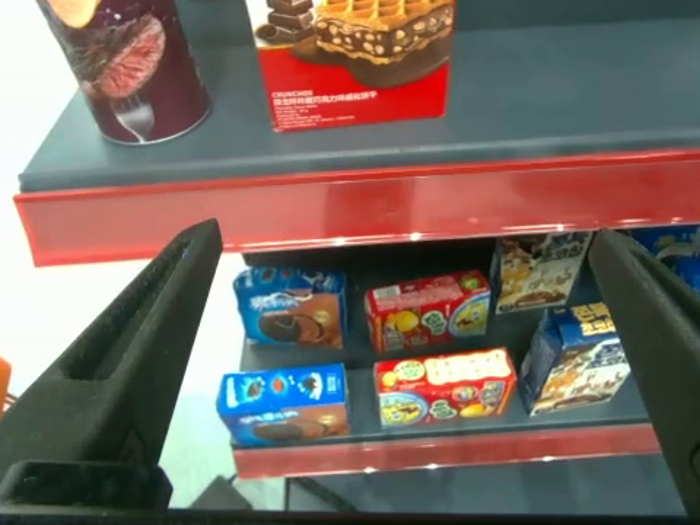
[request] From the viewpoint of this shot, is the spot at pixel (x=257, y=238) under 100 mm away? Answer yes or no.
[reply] No.
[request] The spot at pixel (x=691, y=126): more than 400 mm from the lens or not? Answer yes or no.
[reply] No.
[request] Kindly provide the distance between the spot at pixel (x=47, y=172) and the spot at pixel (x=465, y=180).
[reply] 221 mm.
